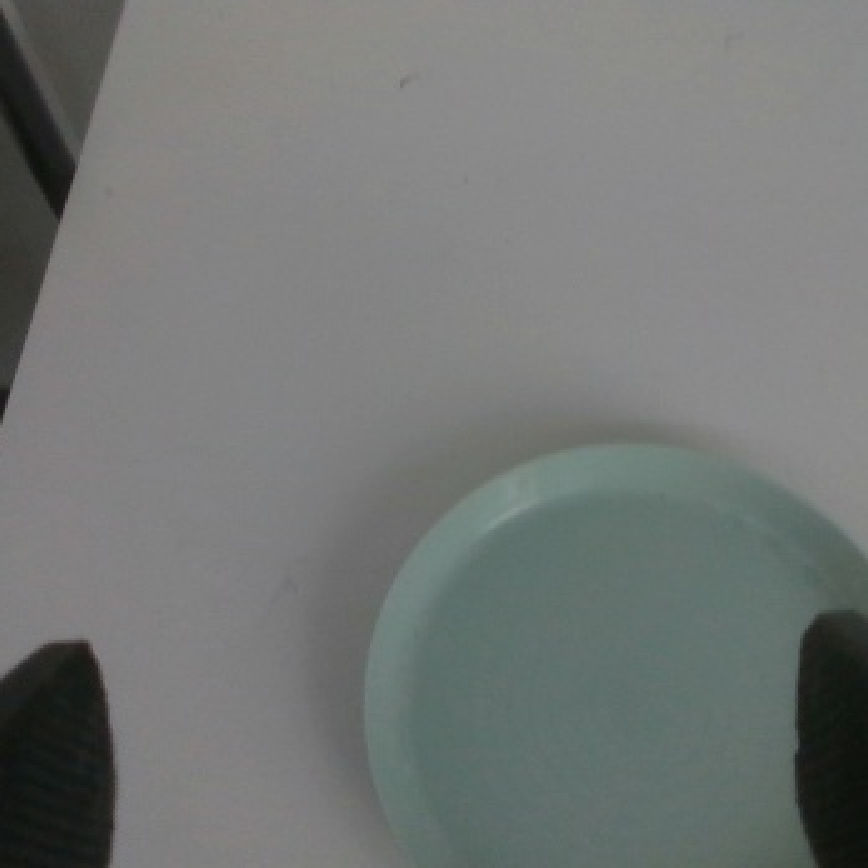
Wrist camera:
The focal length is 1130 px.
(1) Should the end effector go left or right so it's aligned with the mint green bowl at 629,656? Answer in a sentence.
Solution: The mint green bowl at 629,656 is positioned to the gripper's right.
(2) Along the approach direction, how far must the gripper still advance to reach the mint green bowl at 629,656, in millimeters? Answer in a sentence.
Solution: Depth-wise, along the approach, the mint green bowl at 629,656 lies in front of the fingers by 224 mm.
